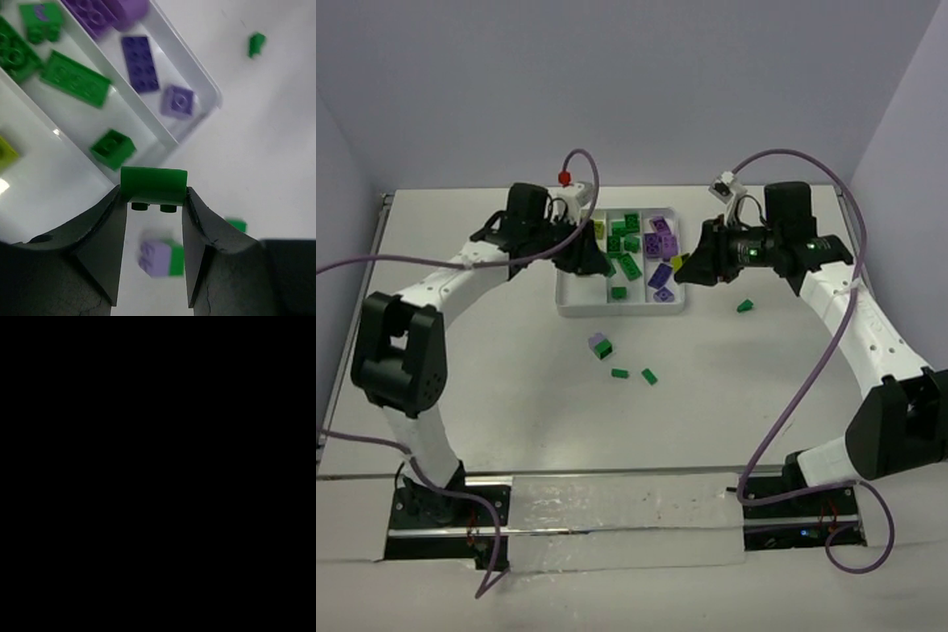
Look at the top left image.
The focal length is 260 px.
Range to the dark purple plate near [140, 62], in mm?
287 millimeters
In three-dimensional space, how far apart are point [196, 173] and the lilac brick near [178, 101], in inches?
4 inches
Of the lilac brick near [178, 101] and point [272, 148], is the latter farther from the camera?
yep
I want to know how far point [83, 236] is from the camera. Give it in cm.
8 centimeters
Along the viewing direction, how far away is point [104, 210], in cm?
10 centimeters
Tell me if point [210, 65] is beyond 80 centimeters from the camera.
nope
